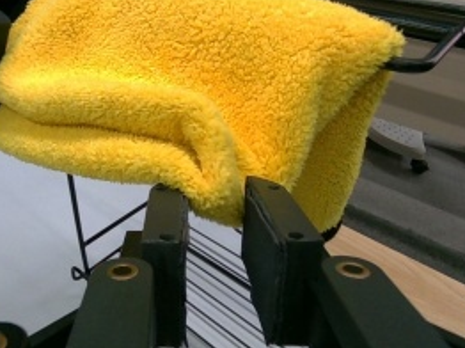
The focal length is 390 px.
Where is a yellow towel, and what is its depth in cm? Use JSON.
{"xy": [189, 80], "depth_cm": 13.5}
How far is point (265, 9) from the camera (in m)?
0.12
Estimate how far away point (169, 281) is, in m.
0.07
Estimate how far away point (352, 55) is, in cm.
9.4
